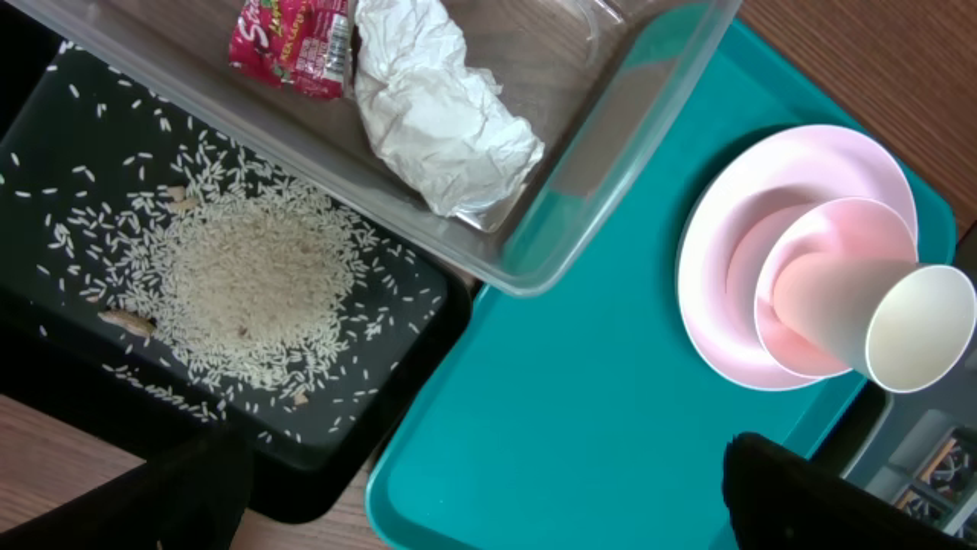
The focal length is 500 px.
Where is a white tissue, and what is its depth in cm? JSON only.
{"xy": [463, 150], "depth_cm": 25.8}
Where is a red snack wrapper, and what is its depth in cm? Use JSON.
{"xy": [290, 40], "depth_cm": 25.7}
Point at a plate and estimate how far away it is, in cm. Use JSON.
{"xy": [819, 162], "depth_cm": 32.9}
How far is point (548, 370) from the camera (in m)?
0.345
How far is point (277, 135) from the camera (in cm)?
22.3
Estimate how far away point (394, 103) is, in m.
0.247
